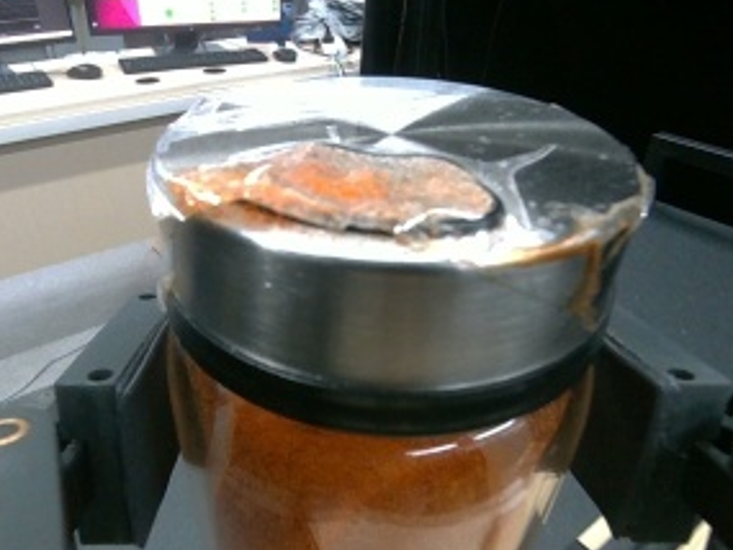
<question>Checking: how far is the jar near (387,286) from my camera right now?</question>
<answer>5.6cm</answer>
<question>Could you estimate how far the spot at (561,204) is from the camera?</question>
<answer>6.4cm</answer>
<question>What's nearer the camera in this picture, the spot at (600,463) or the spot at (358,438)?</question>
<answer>the spot at (358,438)</answer>
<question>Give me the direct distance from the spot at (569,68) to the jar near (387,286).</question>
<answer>120.8cm</answer>
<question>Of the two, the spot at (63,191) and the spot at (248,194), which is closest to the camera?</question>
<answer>the spot at (248,194)</answer>
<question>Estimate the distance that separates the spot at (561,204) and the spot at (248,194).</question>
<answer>3.5cm</answer>
